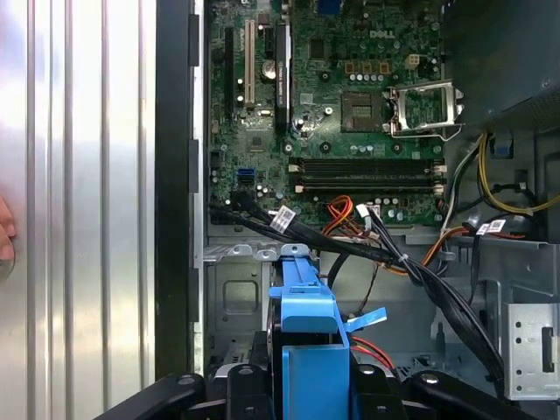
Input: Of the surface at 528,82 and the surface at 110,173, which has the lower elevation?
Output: Of the surface at 528,82 and the surface at 110,173, the surface at 110,173 is lower.
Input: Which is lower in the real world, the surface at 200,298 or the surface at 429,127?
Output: The one that's lower is the surface at 429,127.
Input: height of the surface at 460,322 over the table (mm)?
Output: Measured up from the table, the surface at 460,322 is at 121 mm.
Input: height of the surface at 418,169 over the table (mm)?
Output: Measured up from the table, the surface at 418,169 is at 22 mm.
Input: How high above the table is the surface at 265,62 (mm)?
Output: Measured up from the table, the surface at 265,62 is at 23 mm.
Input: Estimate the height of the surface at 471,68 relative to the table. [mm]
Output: The surface at 471,68 is 54 mm above the table.
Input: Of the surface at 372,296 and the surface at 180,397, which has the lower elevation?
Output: The one that's lower is the surface at 372,296.
